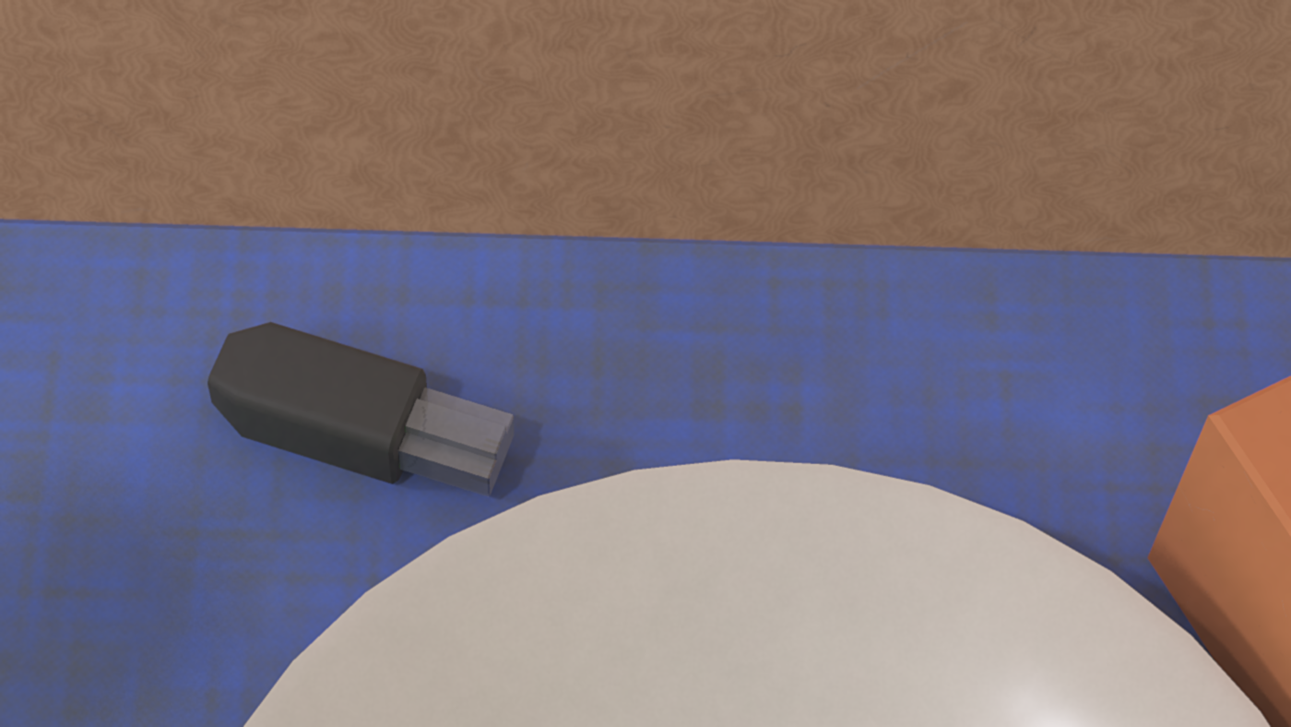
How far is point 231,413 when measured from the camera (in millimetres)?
465

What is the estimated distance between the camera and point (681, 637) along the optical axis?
44.6cm

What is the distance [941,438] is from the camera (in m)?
0.475

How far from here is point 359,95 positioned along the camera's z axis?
1042 millimetres

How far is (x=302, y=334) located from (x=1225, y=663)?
0.494ft

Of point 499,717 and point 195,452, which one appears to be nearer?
point 499,717

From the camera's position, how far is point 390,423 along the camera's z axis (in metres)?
0.457

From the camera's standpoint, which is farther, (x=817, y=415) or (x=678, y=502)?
(x=817, y=415)

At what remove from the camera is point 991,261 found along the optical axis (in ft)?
1.610

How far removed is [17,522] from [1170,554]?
7.00 inches

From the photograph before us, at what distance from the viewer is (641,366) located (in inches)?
18.89

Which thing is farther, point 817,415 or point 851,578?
point 817,415

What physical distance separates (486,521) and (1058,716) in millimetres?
89

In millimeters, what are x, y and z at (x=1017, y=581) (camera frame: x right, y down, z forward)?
(55, 32, 442)

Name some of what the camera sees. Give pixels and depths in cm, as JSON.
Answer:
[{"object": "plug", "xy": [354, 410], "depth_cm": 45.8}]

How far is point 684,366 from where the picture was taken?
48.0 centimetres

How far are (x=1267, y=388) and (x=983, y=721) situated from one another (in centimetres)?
6.5

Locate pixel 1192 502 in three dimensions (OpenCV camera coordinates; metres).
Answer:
(0.081, 0.020, 0.440)
